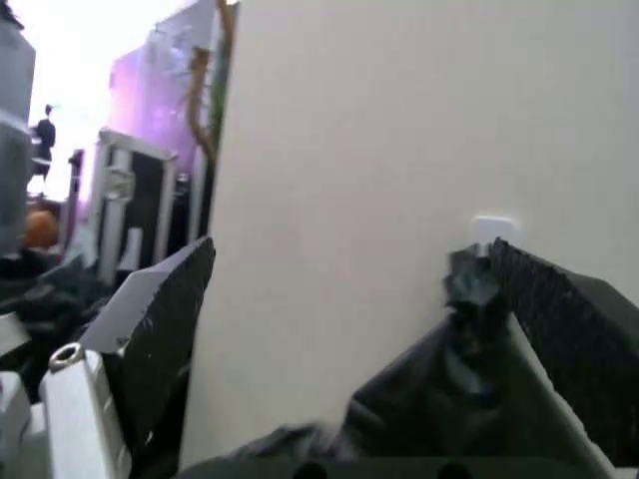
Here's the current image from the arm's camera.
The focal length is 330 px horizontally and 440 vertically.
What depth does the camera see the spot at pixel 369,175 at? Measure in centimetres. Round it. 48 centimeters
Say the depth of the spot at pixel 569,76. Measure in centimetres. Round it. 33 centimeters
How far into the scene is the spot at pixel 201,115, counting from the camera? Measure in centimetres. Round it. 119 centimeters
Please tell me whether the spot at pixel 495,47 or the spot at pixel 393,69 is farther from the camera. The spot at pixel 393,69
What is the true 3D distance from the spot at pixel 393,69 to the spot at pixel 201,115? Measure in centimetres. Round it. 91 centimeters
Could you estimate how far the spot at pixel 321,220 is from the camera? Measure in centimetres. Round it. 53 centimeters
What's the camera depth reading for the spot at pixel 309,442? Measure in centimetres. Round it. 49 centimeters
